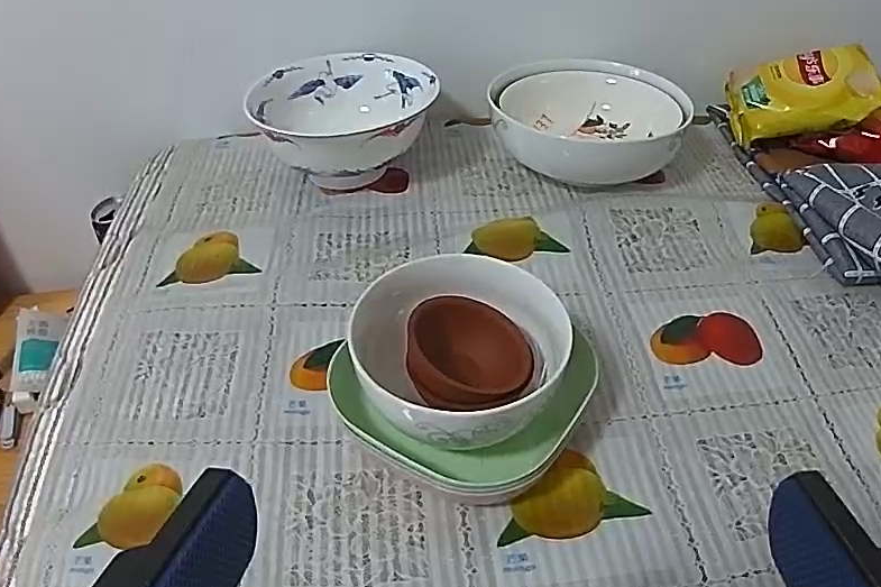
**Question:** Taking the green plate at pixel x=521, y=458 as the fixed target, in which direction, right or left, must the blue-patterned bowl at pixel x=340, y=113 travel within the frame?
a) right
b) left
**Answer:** a

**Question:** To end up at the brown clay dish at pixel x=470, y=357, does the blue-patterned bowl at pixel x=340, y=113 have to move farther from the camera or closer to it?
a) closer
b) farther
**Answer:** a

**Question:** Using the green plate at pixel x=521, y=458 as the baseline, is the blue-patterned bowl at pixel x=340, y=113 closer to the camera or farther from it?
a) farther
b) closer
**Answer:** a

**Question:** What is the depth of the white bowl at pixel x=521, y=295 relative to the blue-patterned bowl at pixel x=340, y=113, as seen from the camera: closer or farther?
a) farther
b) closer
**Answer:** b

